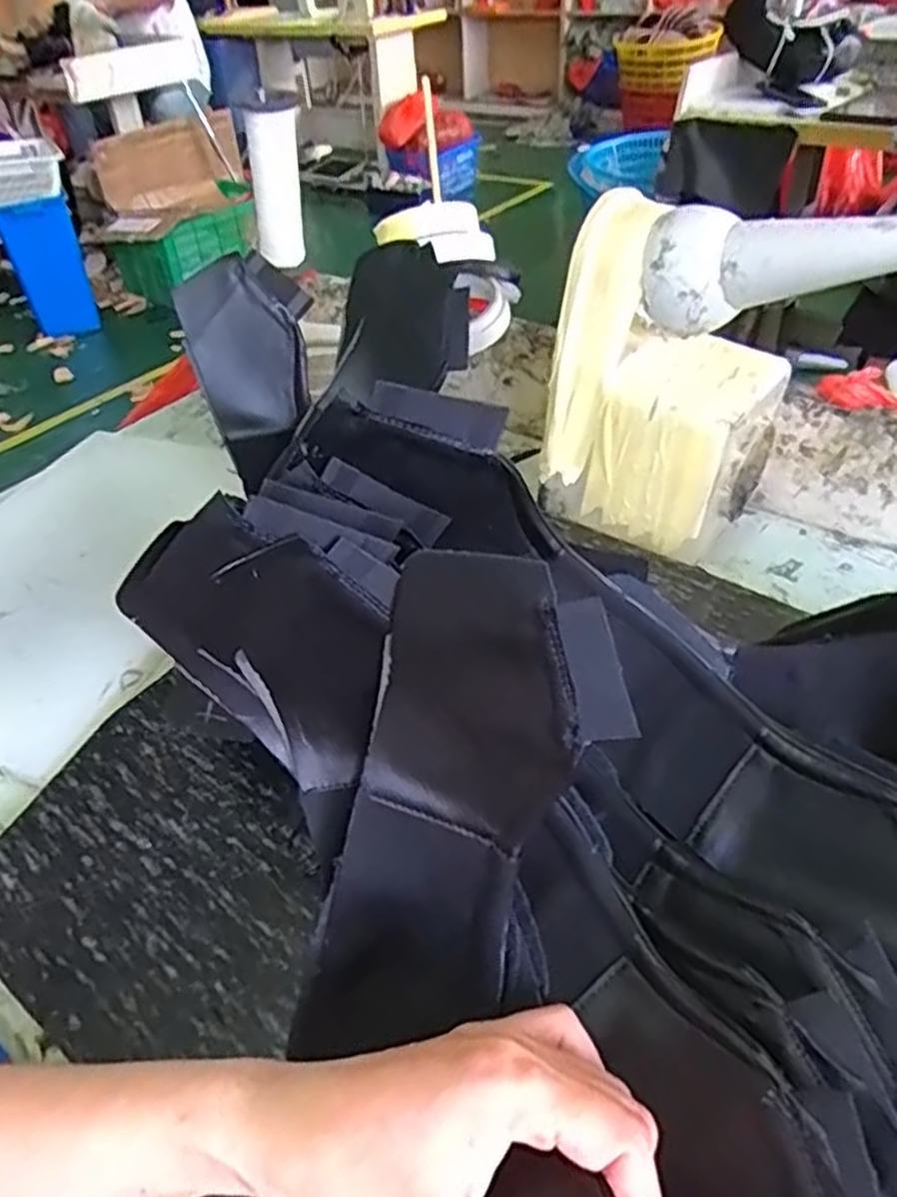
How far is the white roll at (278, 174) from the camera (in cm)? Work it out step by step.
Endpoints: (271, 101), (281, 269)
Physical size ≈ 14.9 cm
Apparent size = √((281 - 271)² + (269 - 101)²) = 168 px
Focal length ≈ 780 px
Depth = focal length · physical size / apparent size = 780 · 14.9 / 168 = 69.2 cm
